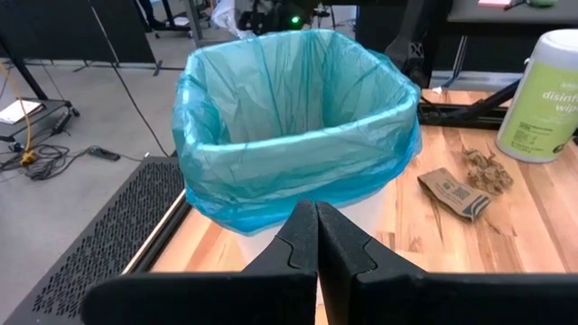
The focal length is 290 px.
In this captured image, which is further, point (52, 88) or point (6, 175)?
point (52, 88)

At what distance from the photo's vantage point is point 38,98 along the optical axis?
2.544 meters

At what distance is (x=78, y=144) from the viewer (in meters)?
2.203

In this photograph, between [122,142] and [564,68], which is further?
[122,142]

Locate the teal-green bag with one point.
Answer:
(298,126)

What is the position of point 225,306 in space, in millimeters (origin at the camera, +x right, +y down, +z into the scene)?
(-8, 17, 35)

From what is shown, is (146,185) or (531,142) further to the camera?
(146,185)

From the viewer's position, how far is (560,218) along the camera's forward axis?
1.503ft

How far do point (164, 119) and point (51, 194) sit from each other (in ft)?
3.049

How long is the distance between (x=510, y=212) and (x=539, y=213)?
4.3 centimetres

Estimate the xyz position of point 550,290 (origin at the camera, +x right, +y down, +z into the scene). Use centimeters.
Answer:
(3.2, 1.5, 3.6)

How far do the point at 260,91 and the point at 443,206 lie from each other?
37.8 centimetres

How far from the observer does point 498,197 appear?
50.3cm

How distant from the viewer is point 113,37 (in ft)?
9.812

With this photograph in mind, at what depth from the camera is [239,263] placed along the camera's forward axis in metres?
0.448

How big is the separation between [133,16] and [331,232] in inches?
138.57

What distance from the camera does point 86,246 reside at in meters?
0.737

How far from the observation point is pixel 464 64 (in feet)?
7.968
